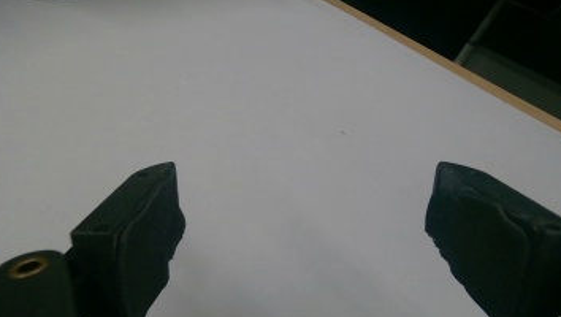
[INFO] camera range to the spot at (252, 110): 0.25 metres.
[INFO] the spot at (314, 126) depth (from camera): 0.26 metres.
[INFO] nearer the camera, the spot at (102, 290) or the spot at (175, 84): The spot at (102, 290).
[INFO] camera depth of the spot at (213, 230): 0.17 metres.
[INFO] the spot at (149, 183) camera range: 0.08 metres.
